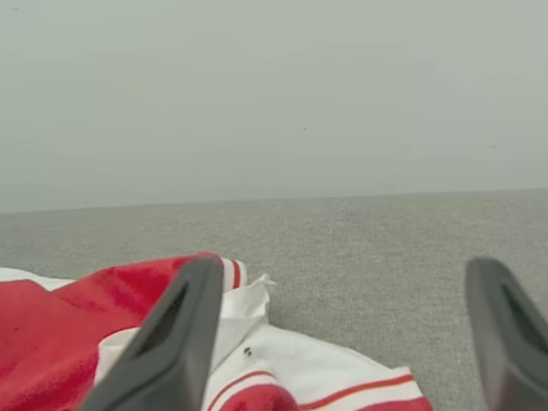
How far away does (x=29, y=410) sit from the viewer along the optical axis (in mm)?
236

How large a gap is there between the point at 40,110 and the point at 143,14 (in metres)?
0.17

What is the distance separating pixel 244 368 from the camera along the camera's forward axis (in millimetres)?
244

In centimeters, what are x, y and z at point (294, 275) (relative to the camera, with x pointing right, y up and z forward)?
(1.3, -4.4, 37.8)

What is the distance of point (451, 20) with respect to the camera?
0.59 m

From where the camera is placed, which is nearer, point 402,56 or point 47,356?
point 47,356

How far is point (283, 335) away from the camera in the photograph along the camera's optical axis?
0.28 metres

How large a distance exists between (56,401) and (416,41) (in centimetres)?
49.3

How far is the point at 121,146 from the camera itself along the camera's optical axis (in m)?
0.71

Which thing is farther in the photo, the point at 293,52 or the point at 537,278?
the point at 293,52

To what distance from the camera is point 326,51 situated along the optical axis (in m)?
0.63

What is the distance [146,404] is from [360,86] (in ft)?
1.91

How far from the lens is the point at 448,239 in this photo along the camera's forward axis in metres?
0.40

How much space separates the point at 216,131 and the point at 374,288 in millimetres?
376

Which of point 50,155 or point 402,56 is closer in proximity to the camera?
point 402,56

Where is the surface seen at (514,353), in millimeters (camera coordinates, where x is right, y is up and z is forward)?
(33, -20, 80)

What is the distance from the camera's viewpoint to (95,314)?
0.28 meters
